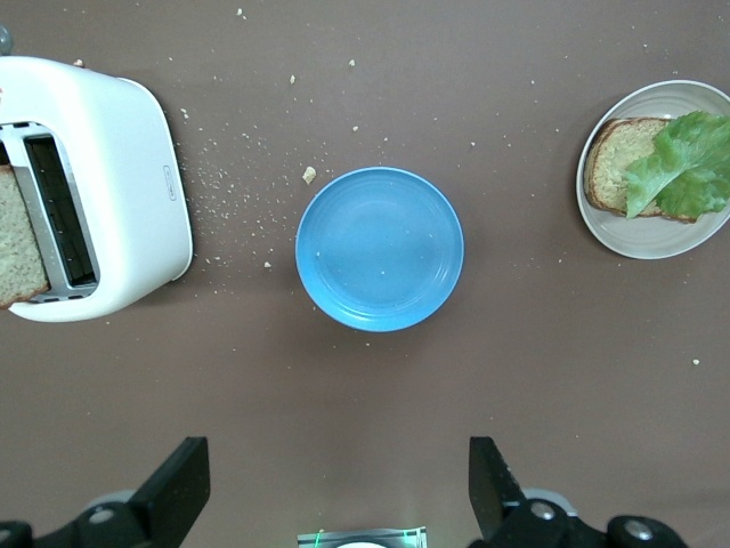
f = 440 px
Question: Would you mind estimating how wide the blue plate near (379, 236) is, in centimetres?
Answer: Probably around 19.8 centimetres.

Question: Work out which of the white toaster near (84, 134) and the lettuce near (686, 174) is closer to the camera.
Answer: Looks like the white toaster.

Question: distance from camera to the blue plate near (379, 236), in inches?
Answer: Approximately 21.1 inches.

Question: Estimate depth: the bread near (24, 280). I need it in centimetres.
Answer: 36.6 centimetres or so.

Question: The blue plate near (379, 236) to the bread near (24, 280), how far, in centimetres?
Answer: Around 34.9 centimetres, point to point.

